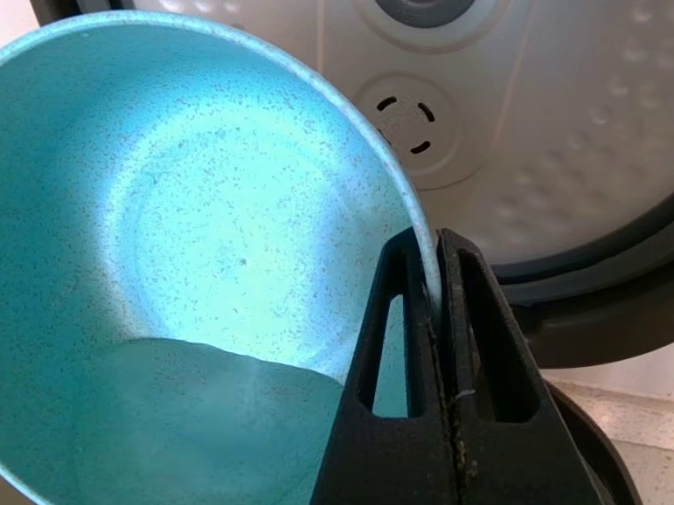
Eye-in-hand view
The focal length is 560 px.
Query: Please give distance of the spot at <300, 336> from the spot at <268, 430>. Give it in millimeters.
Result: 31 mm
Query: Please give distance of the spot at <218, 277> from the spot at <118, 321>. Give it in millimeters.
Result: 36 mm
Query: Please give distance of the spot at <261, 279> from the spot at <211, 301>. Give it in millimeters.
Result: 19 mm
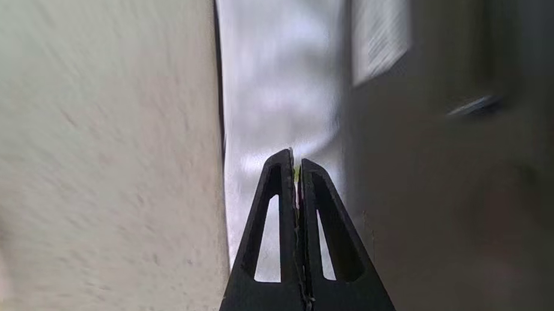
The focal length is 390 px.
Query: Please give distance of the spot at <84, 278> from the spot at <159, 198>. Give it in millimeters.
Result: 63 mm
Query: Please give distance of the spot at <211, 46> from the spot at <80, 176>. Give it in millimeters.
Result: 121 mm
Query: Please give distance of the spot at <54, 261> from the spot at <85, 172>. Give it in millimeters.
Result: 53 mm
